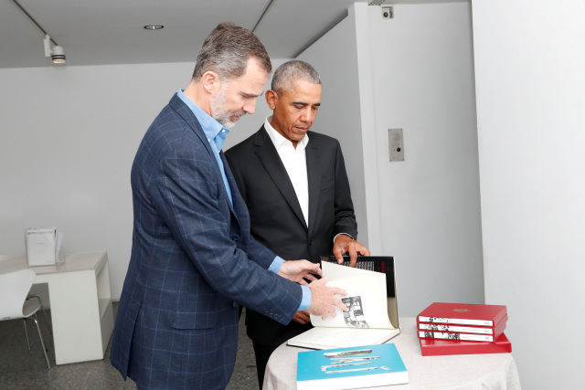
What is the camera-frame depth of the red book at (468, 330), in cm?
166.0
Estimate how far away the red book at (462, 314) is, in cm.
169.9
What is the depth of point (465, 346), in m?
1.64
